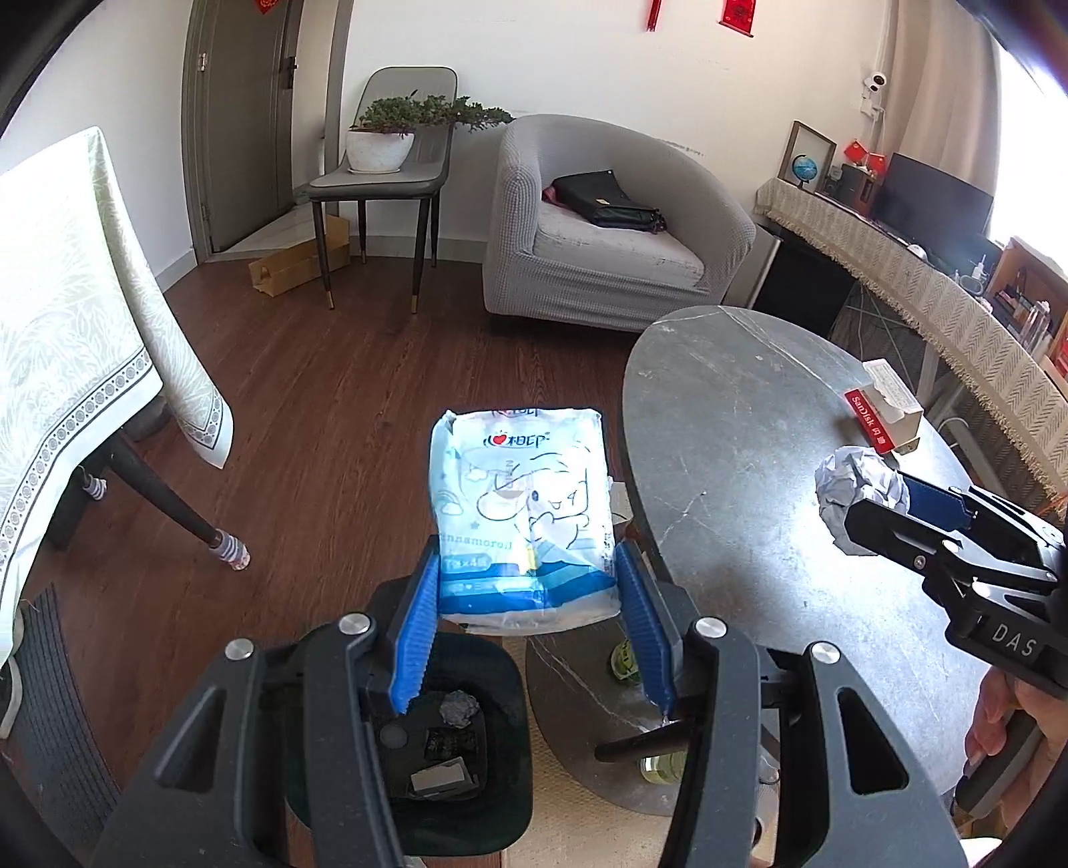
[request] In a depth visualization where nearer surfaces are drawn brighter, which would appear brighter, the pale blue plastic tissue pack or the potted plant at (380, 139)?
[reply] The pale blue plastic tissue pack.
[request] If the photo is revealed on screen with an upward wipe, which of the pale blue plastic tissue pack or the potted plant shows up first?
[reply] The pale blue plastic tissue pack.
